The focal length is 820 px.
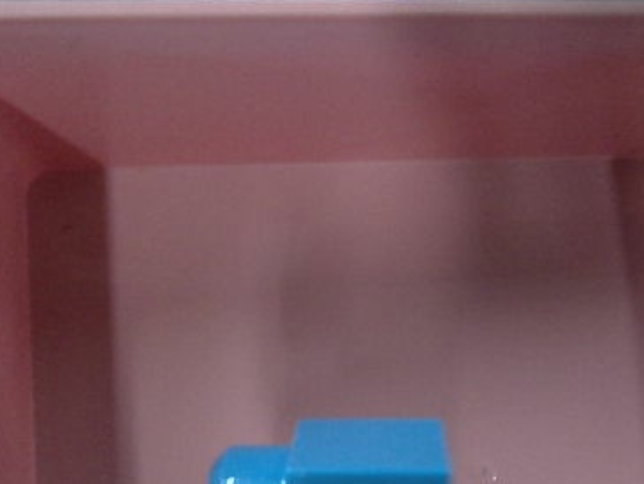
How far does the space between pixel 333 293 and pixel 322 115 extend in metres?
0.065

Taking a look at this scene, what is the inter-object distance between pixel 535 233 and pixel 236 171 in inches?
4.28

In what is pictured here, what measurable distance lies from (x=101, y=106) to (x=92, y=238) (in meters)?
0.059

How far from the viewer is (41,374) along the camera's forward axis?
0.869 ft

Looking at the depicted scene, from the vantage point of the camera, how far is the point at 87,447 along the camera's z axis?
26.3 cm

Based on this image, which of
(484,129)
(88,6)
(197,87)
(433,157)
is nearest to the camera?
(88,6)

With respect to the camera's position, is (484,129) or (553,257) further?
(553,257)

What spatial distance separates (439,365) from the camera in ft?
0.927

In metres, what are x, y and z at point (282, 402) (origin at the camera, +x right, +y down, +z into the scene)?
(-0.013, 0.054, 0.274)

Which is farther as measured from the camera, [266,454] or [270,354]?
[270,354]

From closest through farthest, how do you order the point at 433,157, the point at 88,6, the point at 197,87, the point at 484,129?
the point at 88,6 → the point at 197,87 → the point at 484,129 → the point at 433,157

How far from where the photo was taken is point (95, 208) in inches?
10.89

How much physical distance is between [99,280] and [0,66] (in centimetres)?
9.1

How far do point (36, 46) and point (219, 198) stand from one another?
0.099 meters

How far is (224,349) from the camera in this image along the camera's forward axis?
274 millimetres

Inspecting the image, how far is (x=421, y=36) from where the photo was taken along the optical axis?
20.5cm

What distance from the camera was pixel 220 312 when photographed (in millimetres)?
276

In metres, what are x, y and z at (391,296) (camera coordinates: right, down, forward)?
(0.024, 0.019, 0.284)

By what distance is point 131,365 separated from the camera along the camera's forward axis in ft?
0.884

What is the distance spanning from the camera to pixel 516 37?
209 millimetres

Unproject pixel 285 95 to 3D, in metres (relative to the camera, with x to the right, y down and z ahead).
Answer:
(-0.010, -0.041, 0.233)

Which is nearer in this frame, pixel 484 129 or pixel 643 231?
pixel 484 129

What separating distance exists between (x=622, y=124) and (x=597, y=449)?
11.2cm
